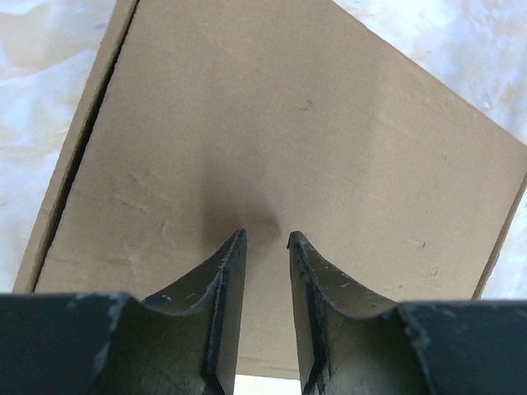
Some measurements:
How far in the gripper's pointing direction does the box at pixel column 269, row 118 lie beyond the fingertips? Reply in plain English.
About 4.6 centimetres.
